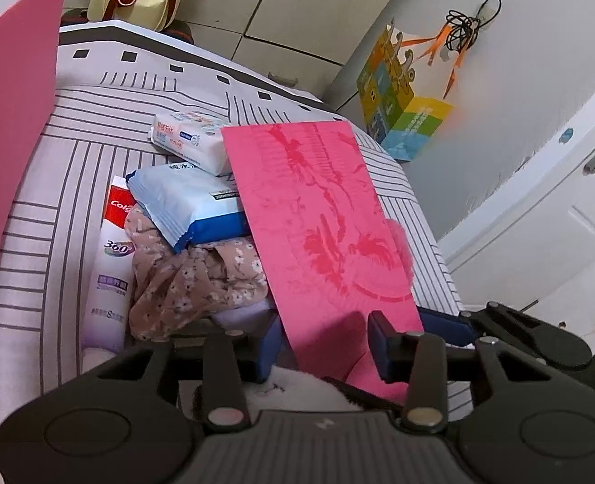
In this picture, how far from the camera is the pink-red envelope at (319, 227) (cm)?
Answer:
17.4 cm.
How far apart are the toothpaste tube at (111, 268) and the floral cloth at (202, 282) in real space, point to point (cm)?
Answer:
5.3 cm.
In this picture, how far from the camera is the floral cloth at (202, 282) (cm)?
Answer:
14.6 cm.
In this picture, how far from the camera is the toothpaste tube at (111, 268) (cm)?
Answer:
15.4 cm.
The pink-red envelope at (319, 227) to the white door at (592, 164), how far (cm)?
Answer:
68.6 cm.
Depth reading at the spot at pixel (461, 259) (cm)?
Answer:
72.8 cm.
